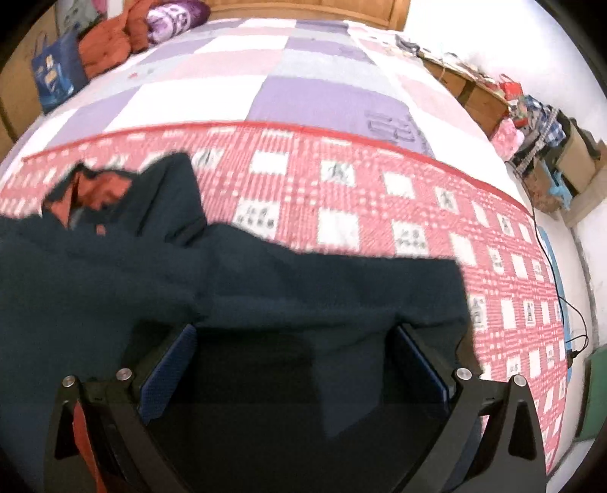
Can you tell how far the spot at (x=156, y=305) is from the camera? 110mm
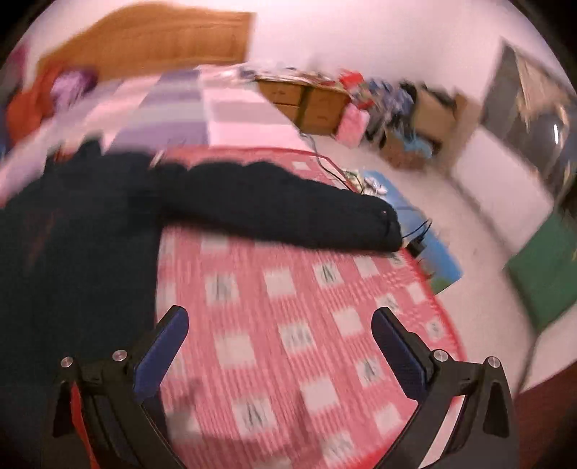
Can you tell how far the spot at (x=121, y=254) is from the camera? 228mm
